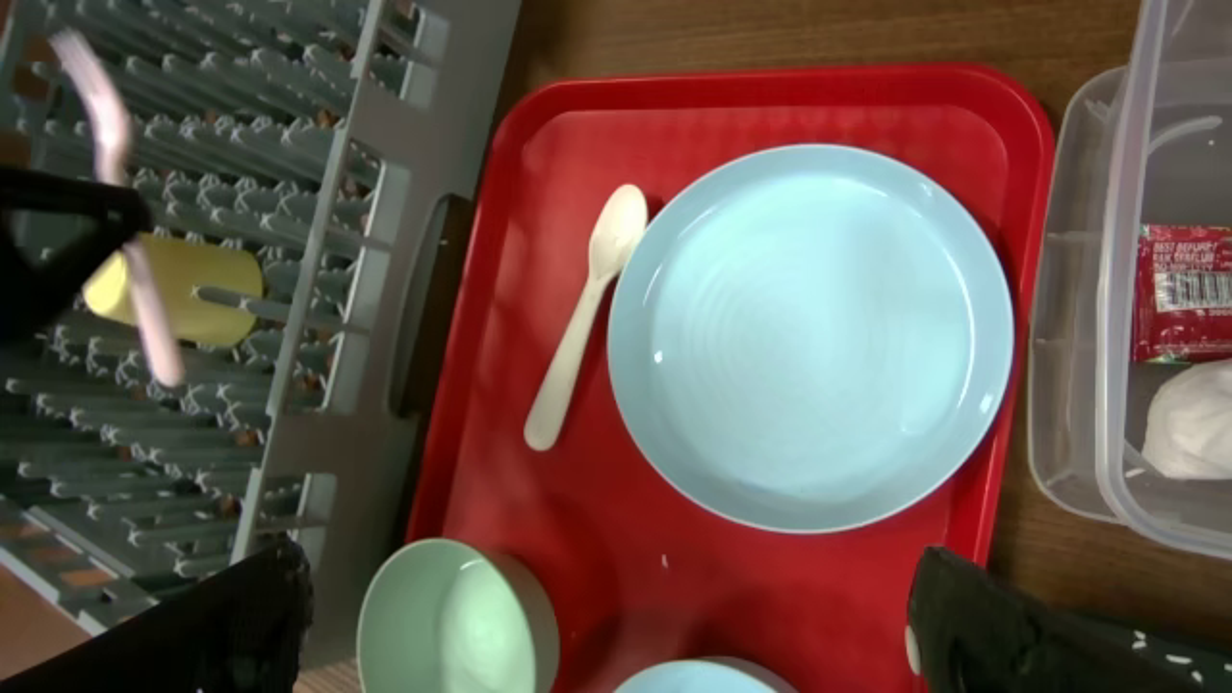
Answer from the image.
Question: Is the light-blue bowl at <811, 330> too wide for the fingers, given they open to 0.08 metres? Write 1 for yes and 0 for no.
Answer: 1

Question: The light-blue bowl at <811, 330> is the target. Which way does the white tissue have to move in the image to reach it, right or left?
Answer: left

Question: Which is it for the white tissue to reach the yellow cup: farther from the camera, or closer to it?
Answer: farther

